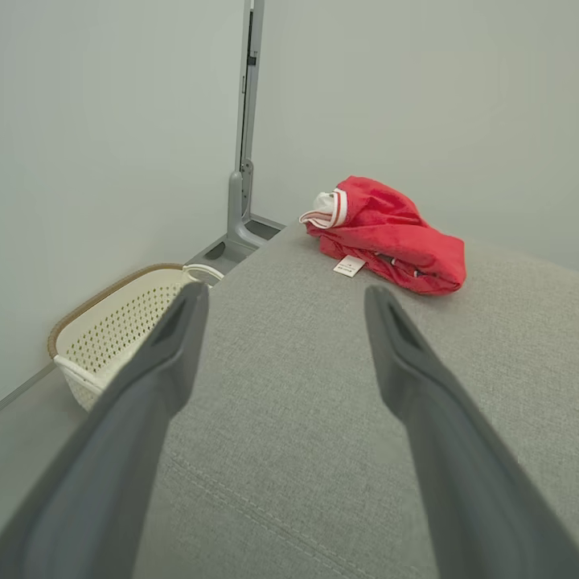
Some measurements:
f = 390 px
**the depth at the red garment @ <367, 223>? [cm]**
Relative to the camera, the red garment @ <367, 223> sits at a depth of 44.2 centimetres.

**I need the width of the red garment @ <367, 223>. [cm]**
The red garment @ <367, 223> measures 9.3 centimetres across.

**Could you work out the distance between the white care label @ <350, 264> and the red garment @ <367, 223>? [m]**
In the real scene, the white care label @ <350, 264> and the red garment @ <367, 223> are separated by 0.050 metres, point to point.

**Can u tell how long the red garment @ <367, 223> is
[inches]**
Tip to tip, the red garment @ <367, 223> measures about 7.5 inches.

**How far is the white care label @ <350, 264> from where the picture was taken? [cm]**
Looking through the camera, the white care label @ <350, 264> is about 45.5 centimetres away.

